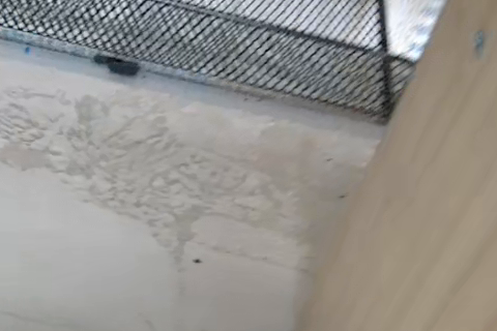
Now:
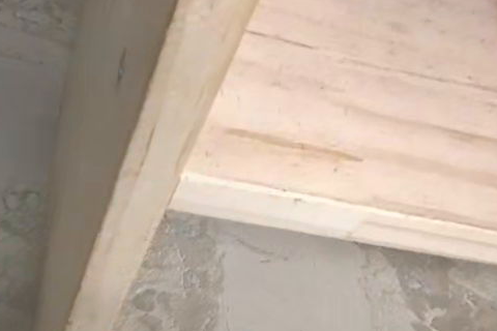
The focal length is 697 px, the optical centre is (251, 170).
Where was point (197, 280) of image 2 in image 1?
out of view
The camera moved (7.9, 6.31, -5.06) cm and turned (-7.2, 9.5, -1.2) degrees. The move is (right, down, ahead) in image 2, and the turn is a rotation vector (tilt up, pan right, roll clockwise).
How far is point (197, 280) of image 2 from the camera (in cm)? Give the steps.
Match in image 1: out of view, so can't triangulate
Depth ≈ 40.4 cm
